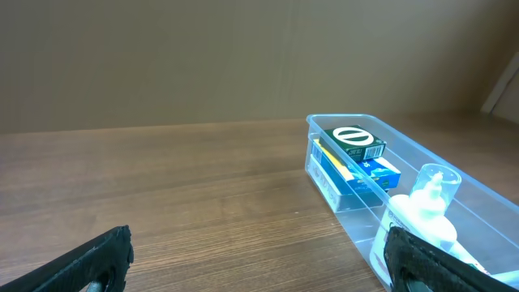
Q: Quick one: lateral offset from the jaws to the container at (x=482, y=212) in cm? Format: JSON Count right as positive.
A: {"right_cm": 25.2}
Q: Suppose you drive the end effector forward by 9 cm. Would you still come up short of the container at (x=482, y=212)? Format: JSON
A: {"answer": true}
